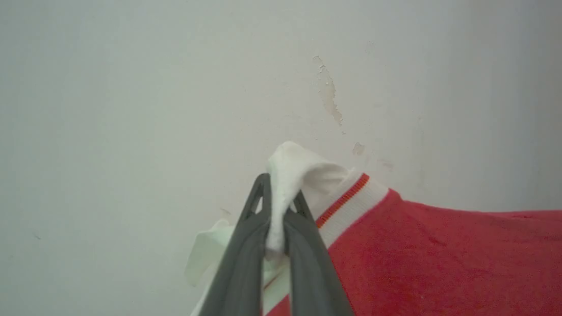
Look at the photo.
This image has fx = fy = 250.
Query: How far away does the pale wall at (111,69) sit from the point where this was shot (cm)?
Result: The pale wall at (111,69) sits 25.4 cm from the camera.
